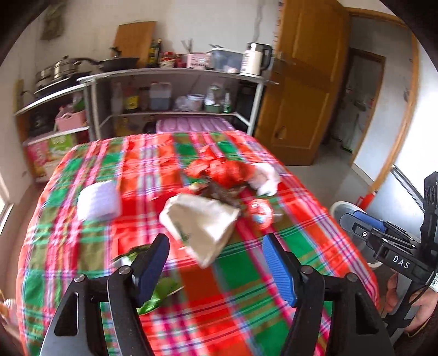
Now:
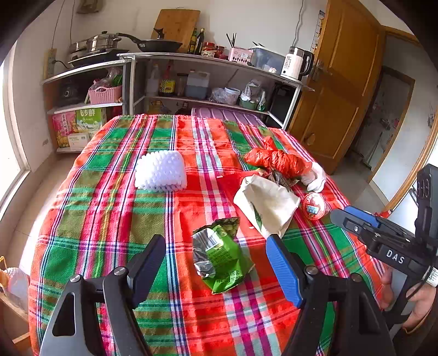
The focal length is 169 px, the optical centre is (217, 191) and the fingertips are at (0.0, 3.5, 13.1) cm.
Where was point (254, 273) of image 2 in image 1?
[182, 296]
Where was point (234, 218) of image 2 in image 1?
[150, 244]
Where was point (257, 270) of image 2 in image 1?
[187, 291]
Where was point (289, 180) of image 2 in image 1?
[233, 189]
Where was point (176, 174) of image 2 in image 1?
[109, 204]
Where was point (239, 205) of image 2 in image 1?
[167, 227]
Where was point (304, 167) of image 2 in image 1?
[248, 171]
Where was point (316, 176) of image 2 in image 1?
[266, 178]
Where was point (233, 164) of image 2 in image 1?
[173, 181]
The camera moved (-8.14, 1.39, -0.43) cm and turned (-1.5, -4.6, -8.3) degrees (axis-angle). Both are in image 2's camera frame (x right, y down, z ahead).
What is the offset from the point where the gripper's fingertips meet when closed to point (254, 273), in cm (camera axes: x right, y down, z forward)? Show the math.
Match in image 1: (182, 296)
Lens distortion: too large to triangulate
Depth: about 16.7 cm
Right of the camera: about 4.1 cm
Down from the camera: about 9.1 cm
From the fingertips = (right, down, depth) - fingertips = (4.1, 9.1, 16.7) - (0.0, 3.5, 13.1) = (4.1, 5.6, 3.6) cm
Would the fingertips close on that exact spot? no
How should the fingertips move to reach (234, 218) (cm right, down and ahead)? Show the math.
Match in image 1: (150, 244)
Lens distortion: too large to triangulate
Depth: about 17.4 cm
Right of the camera = (x - centre x) * depth / focal length = (234 - 217) * 17.4 / 169 = 1.8 cm
Down from the camera = (y - centre y) * depth / focal length = (218 - 191) * 17.4 / 169 = 2.8 cm
From the fingertips = (right, down, depth) - fingertips = (1.8, 2.8, 17.4) - (0.0, 3.5, 13.1) = (1.8, -0.7, 4.3) cm
Would the fingertips close on that exact spot? no
